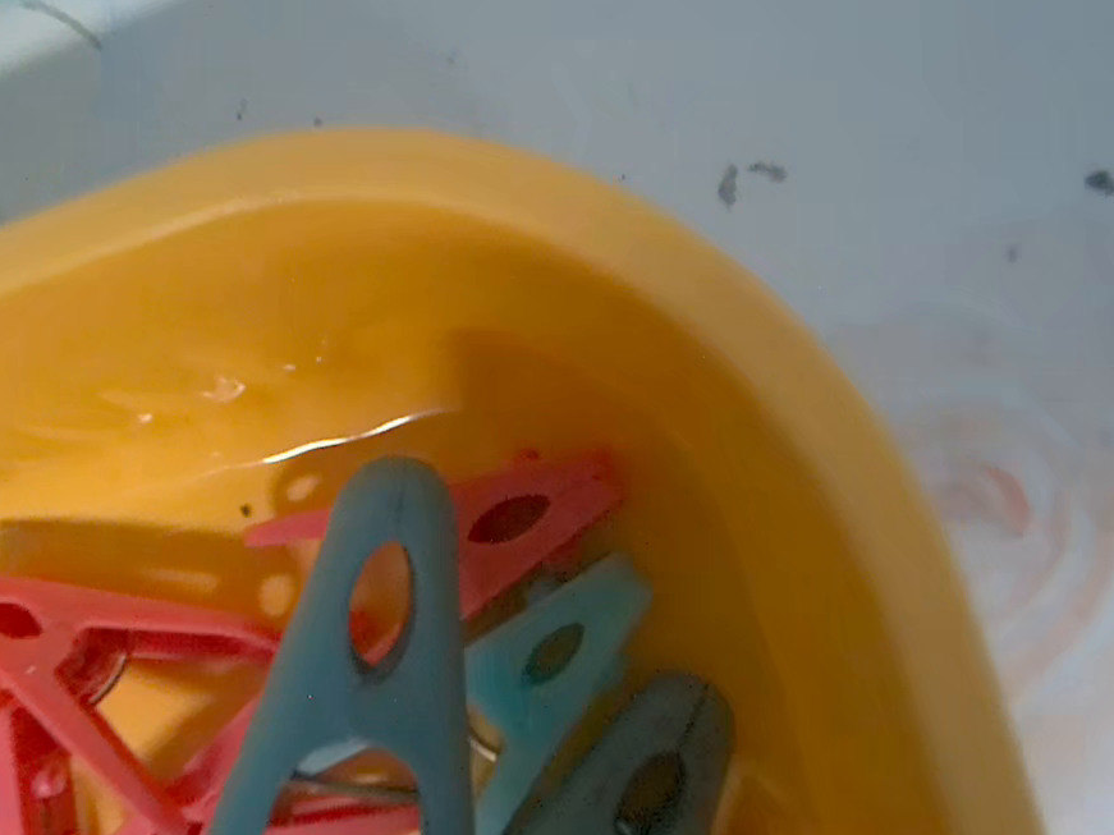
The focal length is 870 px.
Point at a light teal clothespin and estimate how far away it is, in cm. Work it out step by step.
Pixel: (526, 698)
Edges: (471, 644), (578, 726)
Span in pixels = √((578 − 471)² + (726 − 644)²) = 135 px
Actual span ≈ 1.7 cm
Distance from the camera = focal length × actual span ÷ span in pixels = 870 × 1.7 ÷ 135 = 11.0 cm
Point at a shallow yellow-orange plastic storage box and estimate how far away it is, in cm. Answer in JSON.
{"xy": [134, 374], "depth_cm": 11.8}
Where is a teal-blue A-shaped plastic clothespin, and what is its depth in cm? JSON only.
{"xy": [611, 831], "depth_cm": 11.4}
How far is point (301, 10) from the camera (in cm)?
14.6
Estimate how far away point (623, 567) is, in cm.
11.8
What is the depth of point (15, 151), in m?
0.159
